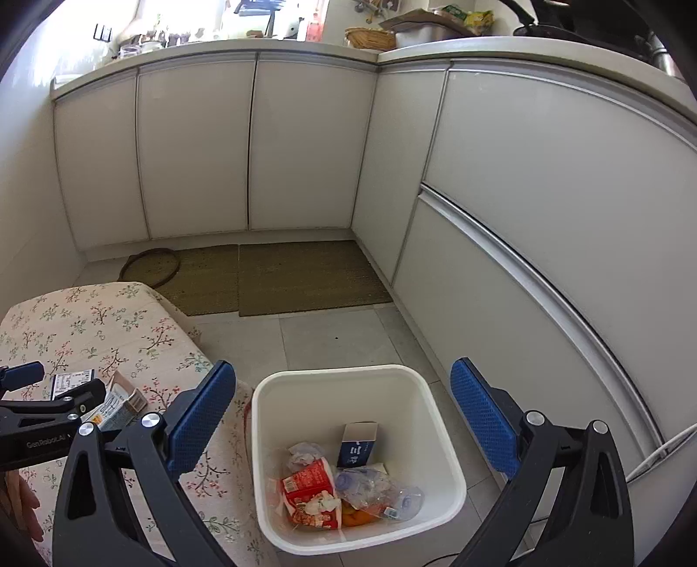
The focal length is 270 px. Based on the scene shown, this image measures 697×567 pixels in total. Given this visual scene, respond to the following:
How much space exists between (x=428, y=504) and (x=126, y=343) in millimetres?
483

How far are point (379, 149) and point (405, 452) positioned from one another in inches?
31.83

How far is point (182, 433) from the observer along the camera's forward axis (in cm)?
6.1

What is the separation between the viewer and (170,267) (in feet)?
2.743

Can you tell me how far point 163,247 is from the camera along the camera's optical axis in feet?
2.887

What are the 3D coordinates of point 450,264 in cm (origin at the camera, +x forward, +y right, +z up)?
(52.9, 22.4, 5.0)

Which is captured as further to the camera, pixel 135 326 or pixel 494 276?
pixel 494 276

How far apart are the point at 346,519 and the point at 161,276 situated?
2.974 ft

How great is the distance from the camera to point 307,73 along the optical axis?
2.103ft

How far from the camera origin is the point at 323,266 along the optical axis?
973mm

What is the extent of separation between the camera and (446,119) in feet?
1.527

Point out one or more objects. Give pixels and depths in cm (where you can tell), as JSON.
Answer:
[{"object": "white cable", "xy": [681, 437]}, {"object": "crushed clear bottle", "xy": [377, 491]}, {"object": "red carton", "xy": [312, 495], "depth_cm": 35.1}, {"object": "white trash bin", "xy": [362, 462], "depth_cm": 42.7}]

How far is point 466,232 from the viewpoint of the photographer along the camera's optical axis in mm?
470

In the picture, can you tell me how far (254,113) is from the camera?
68.2cm

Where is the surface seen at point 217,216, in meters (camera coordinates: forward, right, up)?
(0.868, -0.453, 0.260)

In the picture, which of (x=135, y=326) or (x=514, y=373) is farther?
(x=514, y=373)

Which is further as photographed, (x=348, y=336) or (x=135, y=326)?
(x=348, y=336)

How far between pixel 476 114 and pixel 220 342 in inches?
31.04
